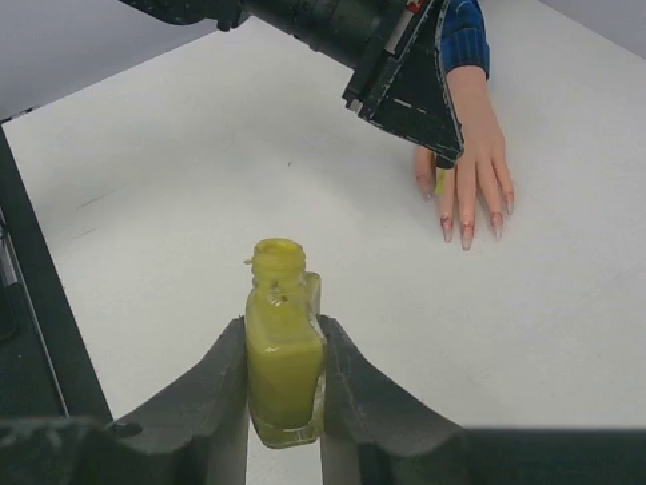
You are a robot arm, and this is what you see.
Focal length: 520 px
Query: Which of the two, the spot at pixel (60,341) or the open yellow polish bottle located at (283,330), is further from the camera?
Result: The spot at pixel (60,341)
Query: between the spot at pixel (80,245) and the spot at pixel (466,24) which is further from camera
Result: The spot at pixel (466,24)
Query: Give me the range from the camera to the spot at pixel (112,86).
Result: Approx. 69.3 cm
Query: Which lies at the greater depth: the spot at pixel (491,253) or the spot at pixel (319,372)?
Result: The spot at pixel (491,253)
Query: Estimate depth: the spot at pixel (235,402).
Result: Approx. 9.9 cm
